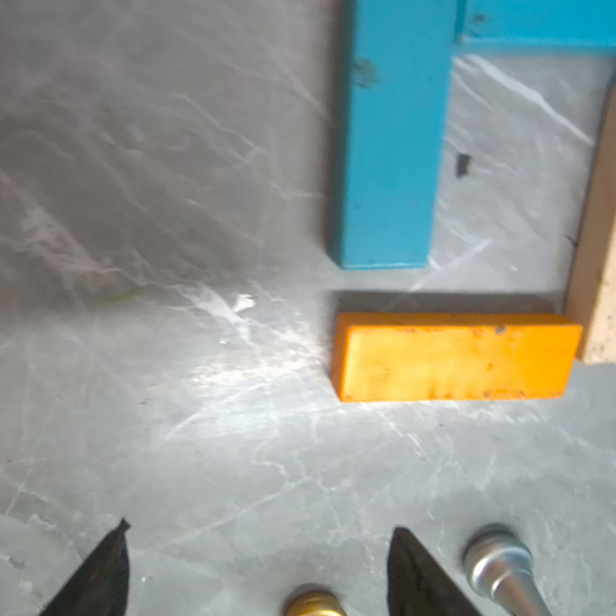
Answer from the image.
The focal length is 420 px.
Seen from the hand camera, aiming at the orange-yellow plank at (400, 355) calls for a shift up.
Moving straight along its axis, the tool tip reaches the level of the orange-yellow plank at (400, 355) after 6.2 cm.
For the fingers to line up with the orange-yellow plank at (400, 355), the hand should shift 4.9 cm right.
